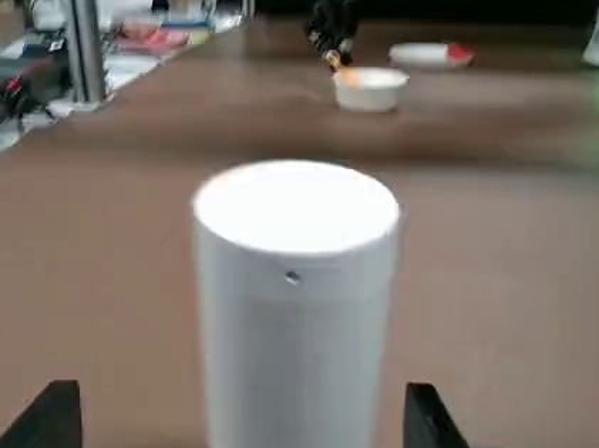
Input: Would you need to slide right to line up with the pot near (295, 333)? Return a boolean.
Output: True
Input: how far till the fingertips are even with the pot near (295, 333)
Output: Approx. 0.009 meters.
